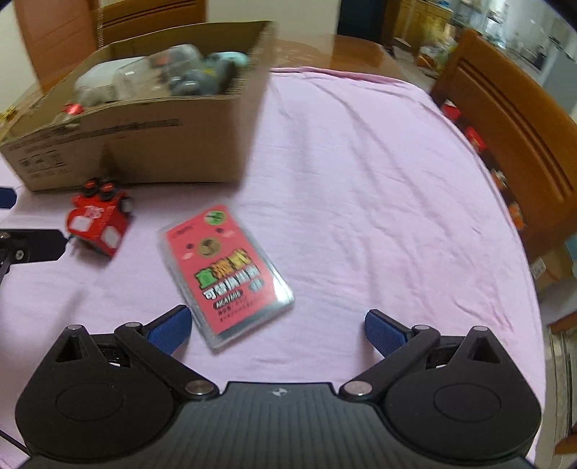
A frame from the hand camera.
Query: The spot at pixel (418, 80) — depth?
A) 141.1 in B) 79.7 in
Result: B)
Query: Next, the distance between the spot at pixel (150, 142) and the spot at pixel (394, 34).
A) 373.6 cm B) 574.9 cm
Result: A)
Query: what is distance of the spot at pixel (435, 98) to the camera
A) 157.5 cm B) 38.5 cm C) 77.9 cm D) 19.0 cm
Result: B)
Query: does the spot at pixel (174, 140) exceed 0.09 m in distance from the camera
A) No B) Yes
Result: B)
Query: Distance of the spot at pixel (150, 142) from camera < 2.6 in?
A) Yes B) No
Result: B)
